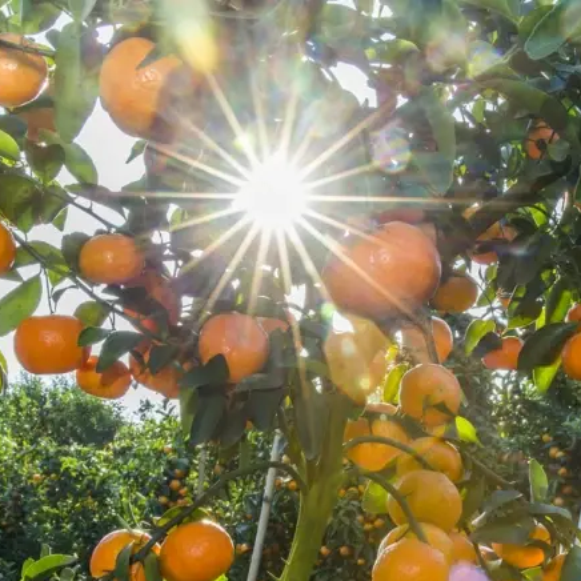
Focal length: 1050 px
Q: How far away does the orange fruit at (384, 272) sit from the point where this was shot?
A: Depth: 60.0 cm.
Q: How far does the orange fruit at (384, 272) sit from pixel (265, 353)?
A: They're about 9.1 cm apart.
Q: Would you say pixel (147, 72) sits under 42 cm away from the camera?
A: no
